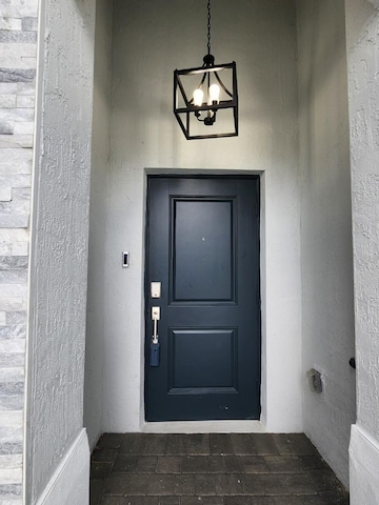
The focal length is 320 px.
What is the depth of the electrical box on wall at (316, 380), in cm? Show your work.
Edges: (312, 368), (318, 393)
Physical span ~ 16.2 cm
Span in the image = sqrt((318 - 312)**2 + (393 - 368)**2) = 26 px
Distance from the camera = focal length * physical span / span in the image = 320 * 16.2 / 26 = 199.4 cm
